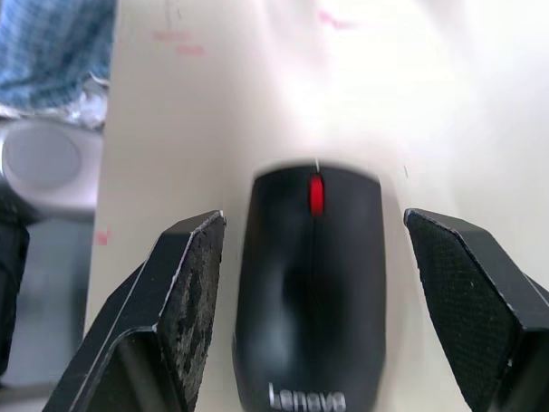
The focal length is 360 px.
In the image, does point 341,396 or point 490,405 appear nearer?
point 490,405

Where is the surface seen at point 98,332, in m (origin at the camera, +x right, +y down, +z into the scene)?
(-0.029, 0.021, 0.059)

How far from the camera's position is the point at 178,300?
0.214 ft

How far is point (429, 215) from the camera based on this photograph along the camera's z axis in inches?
3.69

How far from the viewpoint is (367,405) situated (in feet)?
0.400

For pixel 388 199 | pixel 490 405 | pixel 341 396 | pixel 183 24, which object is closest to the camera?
pixel 490 405

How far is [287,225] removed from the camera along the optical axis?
0.136m

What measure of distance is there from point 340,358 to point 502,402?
0.065 metres

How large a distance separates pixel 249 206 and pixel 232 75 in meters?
0.077

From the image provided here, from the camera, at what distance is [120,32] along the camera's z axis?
0.199 meters

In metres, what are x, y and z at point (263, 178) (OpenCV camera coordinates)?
(-0.005, -0.012, 0.150)

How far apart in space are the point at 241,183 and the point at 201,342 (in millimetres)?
102

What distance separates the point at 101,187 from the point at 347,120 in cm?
12.5

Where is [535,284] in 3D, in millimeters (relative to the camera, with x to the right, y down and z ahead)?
(47, 14, 62)

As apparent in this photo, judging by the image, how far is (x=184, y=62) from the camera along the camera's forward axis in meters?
0.190

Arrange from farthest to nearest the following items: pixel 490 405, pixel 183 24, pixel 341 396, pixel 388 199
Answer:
1. pixel 183 24
2. pixel 388 199
3. pixel 341 396
4. pixel 490 405

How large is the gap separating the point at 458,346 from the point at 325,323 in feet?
0.184

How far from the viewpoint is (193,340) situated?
0.071 m

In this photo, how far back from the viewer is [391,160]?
0.552ft

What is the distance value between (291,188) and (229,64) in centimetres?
8.9

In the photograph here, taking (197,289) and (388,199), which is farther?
(388,199)

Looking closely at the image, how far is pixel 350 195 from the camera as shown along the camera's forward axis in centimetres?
14.2

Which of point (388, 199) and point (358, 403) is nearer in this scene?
point (358, 403)
